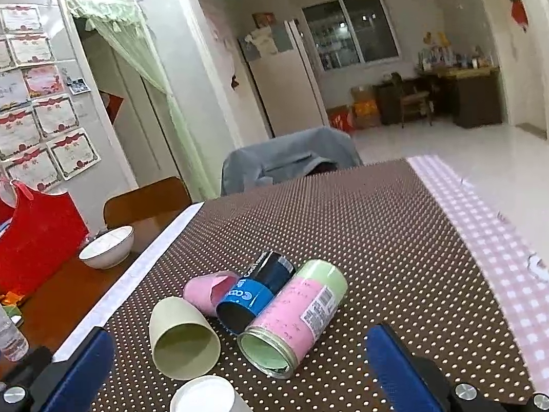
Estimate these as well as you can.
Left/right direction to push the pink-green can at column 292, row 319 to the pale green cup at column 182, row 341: left.
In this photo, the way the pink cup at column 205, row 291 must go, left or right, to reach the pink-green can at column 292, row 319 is right.
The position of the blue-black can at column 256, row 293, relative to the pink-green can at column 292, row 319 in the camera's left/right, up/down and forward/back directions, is 3.2 centimeters to the left, 1.5 centimeters up and 6.7 centimeters forward.
